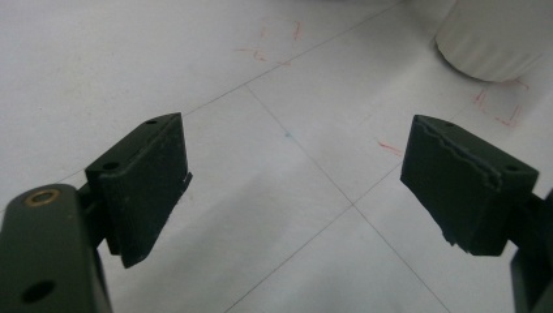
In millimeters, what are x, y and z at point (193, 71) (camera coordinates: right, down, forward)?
(-50, -52, 173)

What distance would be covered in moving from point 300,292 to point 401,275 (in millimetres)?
46

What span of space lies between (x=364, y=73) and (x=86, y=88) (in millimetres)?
168

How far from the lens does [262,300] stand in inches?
4.65

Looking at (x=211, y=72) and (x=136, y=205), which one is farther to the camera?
(x=211, y=72)

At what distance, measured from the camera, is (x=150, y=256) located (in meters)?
0.122

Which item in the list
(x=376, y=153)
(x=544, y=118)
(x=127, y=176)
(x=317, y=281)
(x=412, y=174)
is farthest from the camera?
(x=544, y=118)

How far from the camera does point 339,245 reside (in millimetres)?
131

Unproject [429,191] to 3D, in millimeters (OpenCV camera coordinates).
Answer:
(47, 11, 85)

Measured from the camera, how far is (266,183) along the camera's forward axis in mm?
143

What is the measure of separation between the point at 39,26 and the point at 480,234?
0.823ft

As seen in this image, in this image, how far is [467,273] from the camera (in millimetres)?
130

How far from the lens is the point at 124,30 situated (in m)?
0.184

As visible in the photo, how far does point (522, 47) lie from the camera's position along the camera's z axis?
0.514 ft

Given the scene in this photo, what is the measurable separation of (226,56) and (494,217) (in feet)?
0.529

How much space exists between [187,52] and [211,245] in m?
0.122

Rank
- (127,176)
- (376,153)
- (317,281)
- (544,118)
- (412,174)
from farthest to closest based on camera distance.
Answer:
1. (544,118)
2. (376,153)
3. (317,281)
4. (412,174)
5. (127,176)

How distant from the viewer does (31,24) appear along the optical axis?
17.9 centimetres

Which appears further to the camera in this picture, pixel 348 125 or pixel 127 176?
pixel 348 125

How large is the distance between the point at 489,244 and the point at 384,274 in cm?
6.2

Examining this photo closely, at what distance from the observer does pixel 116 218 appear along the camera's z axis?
0.218 feet

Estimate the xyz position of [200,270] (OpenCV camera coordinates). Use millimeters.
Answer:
(-32, 49, 121)

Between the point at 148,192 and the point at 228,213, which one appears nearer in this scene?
the point at 148,192
